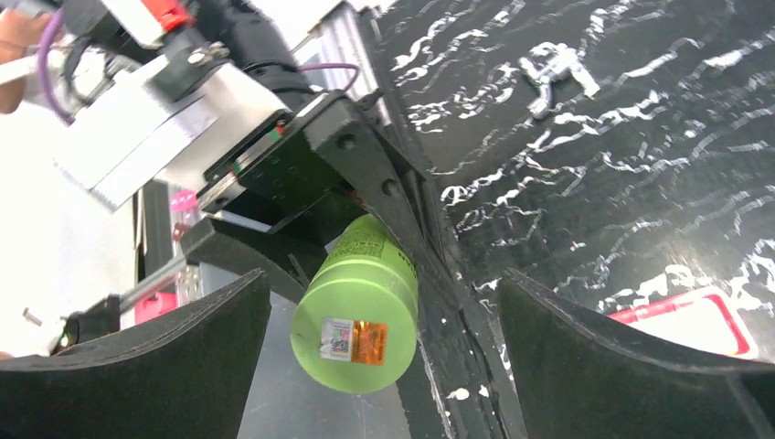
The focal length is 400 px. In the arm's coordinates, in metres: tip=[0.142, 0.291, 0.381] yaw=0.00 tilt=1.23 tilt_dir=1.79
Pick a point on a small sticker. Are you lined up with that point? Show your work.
Small sticker: pixel (352, 340)
Where the gripper would land if it went straight down: (393, 276)
Offset right in the picture ≈ -0.015 m
Offset up in the picture ≈ -0.024 m
Picture right, in the arm's axes = (cos(yaw), sin(yaw)) = (cos(0.00), sin(0.00)) = (1.000, 0.000)
Picture up, in the arm's axes = (-sin(yaw), cos(yaw)) = (0.000, 1.000)
Move = offset right · picture right + offset up · picture up = -0.015 · (1.000, 0.000) + (-0.024) · (0.000, 1.000) = (-0.015, -0.024) m
Goal = tip + move = (0.142, 0.291) + (-0.015, -0.024) = (0.127, 0.267) m
Distance to move = √((-0.015)² + (-0.024)²) = 0.028 m
Lined up (within 0.02 m)? 0.028 ≥ 0.02, so no
